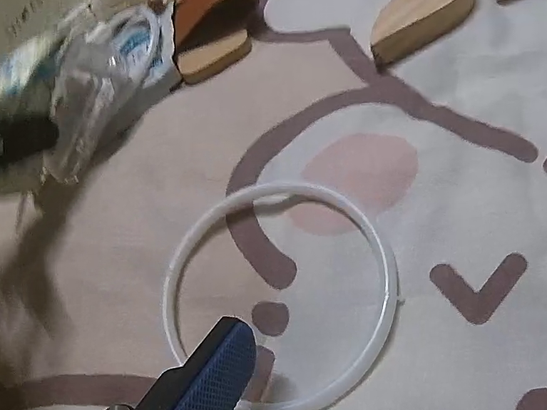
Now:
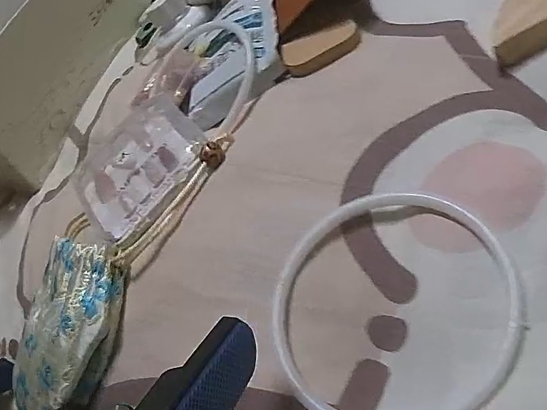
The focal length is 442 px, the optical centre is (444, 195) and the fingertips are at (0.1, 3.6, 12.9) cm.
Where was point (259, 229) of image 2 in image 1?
[151, 226]
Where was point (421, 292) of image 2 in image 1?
[300, 276]
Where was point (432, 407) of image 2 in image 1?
[312, 385]
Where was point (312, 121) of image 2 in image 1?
[202, 124]
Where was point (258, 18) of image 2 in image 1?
[156, 31]
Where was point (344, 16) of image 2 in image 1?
[237, 26]
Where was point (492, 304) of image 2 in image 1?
[367, 282]
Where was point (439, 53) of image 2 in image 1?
[323, 56]
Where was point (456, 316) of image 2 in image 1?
[333, 296]
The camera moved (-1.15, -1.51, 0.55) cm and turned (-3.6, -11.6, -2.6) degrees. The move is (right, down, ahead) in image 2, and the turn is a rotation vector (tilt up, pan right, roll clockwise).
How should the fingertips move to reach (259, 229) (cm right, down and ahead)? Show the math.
In image 1: (151, 226)
Lens distortion: large, but it has little effect on this depth
Without the rotation = (151, 226) rotated by (3.6, 11.6, 2.6) degrees = (266, 186)
Parallax in y = 186 − 229 = -43 px
Pixels from centre = 186 − 195 = -9 px
Depth = (focal length × move down − pixels from centre × move ahead) / parallax = (442 × (-1.51) − (-9) × 0.55) / (-43) = (-667.42 − (-4.95)) / (-43) = -662.47 / (-43) = 15.4 cm
Right of the camera ≈ -6.9 cm
Down from the camera ≈ 1.3 cm
Offset = (right, down, depth) − fingertips = (-6.9, 1.3, 15.4) − (0.1, 3.6, 12.9) = (-7.0, -2.3, 2.5) cm
Would the fingertips close on that exact spot? no
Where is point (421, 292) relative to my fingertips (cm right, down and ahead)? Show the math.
In image 1: (300, 276)
Lens distortion: small
Without the rotation = (300, 276) rotated by (3.6, 11.6, 2.6) degrees = (392, 240)
Parallax in y = 240 − 292 = -52 px
Pixels from centre = 240 − 195 = 45 px
Depth = (focal length × move down − pixels from centre × move ahead) / parallax = (442 × (-1.51) − 45 × 0.55) / (-52) = (-667.42 − 24.75) / (-52) = -692.17 / (-52) = 13.3 cm
Right of the camera = (x − centre x) × depth / focal length = (421 − 444) × 13.3 / 442 = -0.7 cm
Down from the camera = (y − centre y) × depth / focal length = (292 − 195) × 13.3 / 442 = 2.9 cm
Offset = (right, down, depth) − fingertips = (-0.7, 2.9, 13.3) − (0.1, 3.6, 12.9) = (-0.8, -0.7, 0.4) cm
Would the fingertips close on that exact spot? maybe
